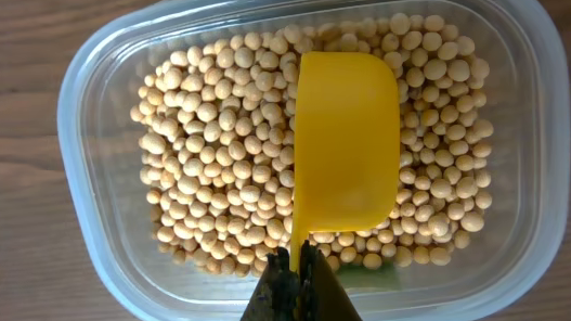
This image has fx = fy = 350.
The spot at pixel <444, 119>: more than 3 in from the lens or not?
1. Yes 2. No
1.
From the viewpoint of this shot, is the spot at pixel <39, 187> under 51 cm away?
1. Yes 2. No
1.
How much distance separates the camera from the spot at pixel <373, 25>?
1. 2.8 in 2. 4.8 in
2.
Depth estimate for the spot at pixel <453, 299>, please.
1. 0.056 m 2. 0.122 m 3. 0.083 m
2.
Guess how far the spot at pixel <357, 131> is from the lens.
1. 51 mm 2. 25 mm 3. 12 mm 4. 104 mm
4.
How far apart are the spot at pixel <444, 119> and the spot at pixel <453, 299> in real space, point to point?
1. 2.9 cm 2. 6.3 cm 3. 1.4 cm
2.
